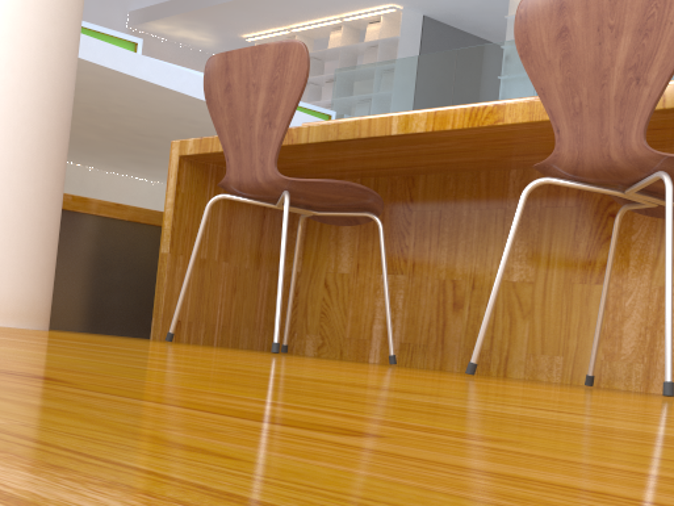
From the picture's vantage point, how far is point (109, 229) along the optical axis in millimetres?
3633

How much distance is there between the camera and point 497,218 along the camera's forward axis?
10.3 ft

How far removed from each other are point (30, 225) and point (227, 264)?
38.3 inches

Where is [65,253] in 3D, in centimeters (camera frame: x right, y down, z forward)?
(-82, 0, 353)

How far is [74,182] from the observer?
51.6ft

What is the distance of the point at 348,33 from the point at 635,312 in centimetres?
1242

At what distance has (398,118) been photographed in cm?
282

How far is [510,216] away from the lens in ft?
10.2

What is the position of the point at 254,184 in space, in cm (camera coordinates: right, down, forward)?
(-19, -16, 272)

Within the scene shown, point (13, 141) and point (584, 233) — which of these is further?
point (584, 233)

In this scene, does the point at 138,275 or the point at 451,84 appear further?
the point at 451,84

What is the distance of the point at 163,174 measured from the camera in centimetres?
1567

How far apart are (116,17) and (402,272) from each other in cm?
1356

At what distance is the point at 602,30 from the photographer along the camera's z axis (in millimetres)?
1976

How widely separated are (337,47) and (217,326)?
11.4 metres

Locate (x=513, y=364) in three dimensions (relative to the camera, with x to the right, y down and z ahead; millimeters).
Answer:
(460, 292, 3025)

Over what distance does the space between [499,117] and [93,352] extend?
1.78m

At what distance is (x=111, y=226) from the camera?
364 centimetres

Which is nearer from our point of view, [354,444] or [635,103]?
[354,444]

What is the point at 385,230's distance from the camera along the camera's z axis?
11.3ft

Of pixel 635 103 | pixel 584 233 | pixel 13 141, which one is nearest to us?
pixel 635 103

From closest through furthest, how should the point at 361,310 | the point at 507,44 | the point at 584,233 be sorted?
the point at 584,233
the point at 361,310
the point at 507,44

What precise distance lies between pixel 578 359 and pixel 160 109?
9573 millimetres
